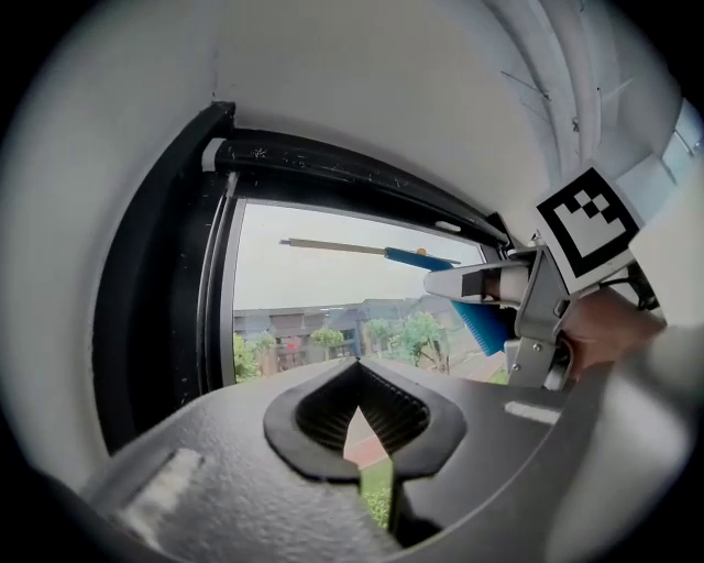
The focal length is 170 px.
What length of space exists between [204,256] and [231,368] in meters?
0.109

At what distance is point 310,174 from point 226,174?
0.098 meters

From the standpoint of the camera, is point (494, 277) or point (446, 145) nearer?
point (494, 277)

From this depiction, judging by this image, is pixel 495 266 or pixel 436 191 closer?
pixel 495 266

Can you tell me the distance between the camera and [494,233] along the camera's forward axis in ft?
1.336

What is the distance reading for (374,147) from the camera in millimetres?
280

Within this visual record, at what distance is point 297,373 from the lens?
82 mm

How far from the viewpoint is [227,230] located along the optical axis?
15.0 centimetres

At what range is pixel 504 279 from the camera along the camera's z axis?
0.099 meters

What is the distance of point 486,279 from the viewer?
0.111 m

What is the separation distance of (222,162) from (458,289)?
27.1 cm

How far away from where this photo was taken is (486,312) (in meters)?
0.125

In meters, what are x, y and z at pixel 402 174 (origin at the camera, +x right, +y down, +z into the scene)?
(0.106, -0.231, 0.325)

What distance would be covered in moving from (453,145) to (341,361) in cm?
44.8

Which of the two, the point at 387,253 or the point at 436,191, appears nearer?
the point at 387,253

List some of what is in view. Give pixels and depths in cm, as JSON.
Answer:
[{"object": "squeegee", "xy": [425, 260], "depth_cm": 18.8}]

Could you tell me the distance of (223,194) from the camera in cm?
14.0

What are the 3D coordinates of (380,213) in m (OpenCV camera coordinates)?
(0.038, -0.095, 0.233)
